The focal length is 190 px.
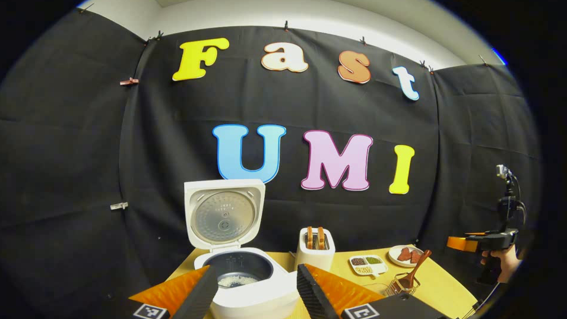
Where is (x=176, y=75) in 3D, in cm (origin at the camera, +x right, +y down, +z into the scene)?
(-52.3, -52.0, 78.4)

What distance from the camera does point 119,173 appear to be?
0.651 metres

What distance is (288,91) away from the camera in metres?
0.849

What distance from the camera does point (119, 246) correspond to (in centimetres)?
55.2

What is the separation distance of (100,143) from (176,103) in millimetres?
427

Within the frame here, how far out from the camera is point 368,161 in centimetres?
85.6

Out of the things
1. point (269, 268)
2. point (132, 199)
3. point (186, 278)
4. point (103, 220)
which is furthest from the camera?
point (132, 199)

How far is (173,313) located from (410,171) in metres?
1.109

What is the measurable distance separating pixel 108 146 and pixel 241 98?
2.223ft

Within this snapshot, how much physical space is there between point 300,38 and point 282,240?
1209mm

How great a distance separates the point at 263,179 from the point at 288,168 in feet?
0.400

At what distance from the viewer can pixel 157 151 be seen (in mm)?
754

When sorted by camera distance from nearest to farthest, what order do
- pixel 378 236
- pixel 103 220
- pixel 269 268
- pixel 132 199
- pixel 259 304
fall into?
pixel 259 304
pixel 269 268
pixel 103 220
pixel 132 199
pixel 378 236

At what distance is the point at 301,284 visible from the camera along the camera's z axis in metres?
0.117

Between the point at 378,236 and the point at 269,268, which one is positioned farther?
the point at 378,236

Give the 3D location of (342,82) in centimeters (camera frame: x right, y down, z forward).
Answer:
(31.3, -45.4, 87.9)

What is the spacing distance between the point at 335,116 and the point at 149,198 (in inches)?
39.29

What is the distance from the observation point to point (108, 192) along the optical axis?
0.570 m

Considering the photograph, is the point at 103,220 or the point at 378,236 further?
the point at 378,236

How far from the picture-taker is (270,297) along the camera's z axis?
0.289 meters

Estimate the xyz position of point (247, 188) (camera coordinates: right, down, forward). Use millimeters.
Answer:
(-100, 91, 513)

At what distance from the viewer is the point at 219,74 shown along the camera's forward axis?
816 millimetres

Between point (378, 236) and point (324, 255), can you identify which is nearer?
point (324, 255)
